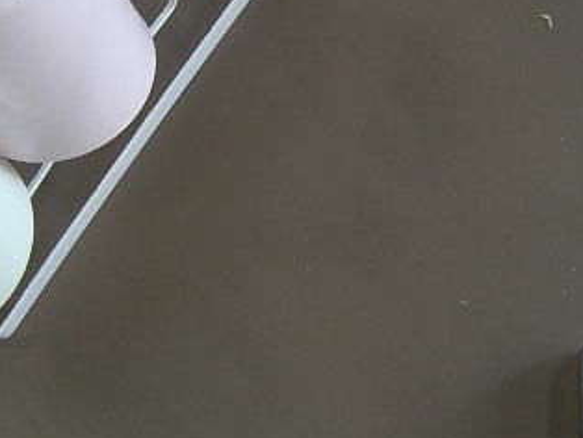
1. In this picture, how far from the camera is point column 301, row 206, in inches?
The depth is 15.4 in.
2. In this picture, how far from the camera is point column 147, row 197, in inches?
The depth is 15.6 in.
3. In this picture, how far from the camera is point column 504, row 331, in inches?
The depth is 14.9 in.
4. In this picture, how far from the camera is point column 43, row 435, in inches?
The depth is 15.2 in.
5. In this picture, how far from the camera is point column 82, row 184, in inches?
The depth is 15.7 in.
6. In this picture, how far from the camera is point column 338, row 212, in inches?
The depth is 15.3 in.
